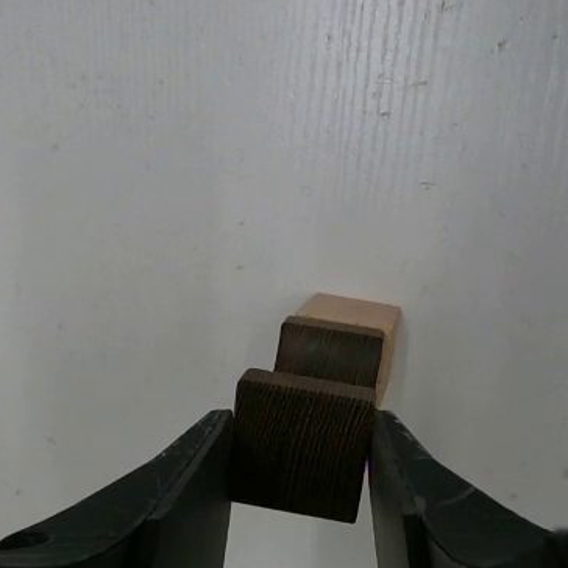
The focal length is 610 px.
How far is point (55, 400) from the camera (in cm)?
24.9
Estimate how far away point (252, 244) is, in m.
0.21
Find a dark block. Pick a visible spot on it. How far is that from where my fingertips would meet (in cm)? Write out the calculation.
Where the fingertips would meet: at (298, 423), depth ≈ 14.9 cm
Dark block: at (303, 426), depth ≈ 13.1 cm
Ahead = object depth - fingertip depth = 13.1 - 14.9 = -1.8 cm
Right of the fingertips ≈ 0.2 cm
Down from the fingertips ≈ -0.1 cm
Distance = √(ahead² + right² + down²) = √((-1.8)² + 0.2² + (-0.1)²) = 1.8 cm
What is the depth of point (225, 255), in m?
0.21
